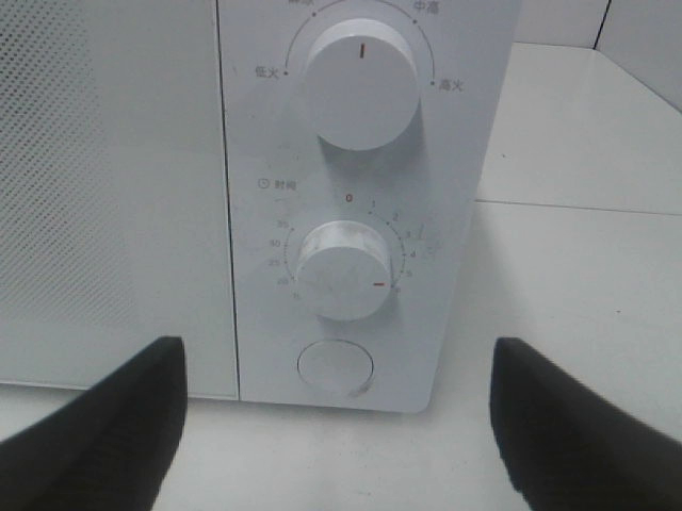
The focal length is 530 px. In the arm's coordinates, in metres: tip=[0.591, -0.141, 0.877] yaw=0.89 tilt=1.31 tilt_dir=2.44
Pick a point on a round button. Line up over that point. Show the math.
Round button: at (336, 367)
Spot straight below the gripper: below the image
Offset right in the image ≈ 0.009 m
Offset up in the image ≈ 0.087 m
Image right, in the arm's axes = (cos(yaw), sin(yaw)) = (cos(0.89), sin(0.89)) = (0.629, 0.777)
Image up, in the arm's axes = (-sin(yaw), cos(yaw)) = (-0.777, 0.629)
Move = offset right * image right + offset up * image up = 0.009 * (0.629, 0.777) + 0.087 * (-0.777, 0.629) = (-0.062, 0.062) m
New position = tip + move = (0.591, -0.141) + (-0.062, 0.062) = (0.529, -0.079) m
Distance to move = sqrt((-0.062)^2 + 0.062^2) = 0.088 m
Already lined up (within 0.02 m)? 0.088 >= 0.02, so no
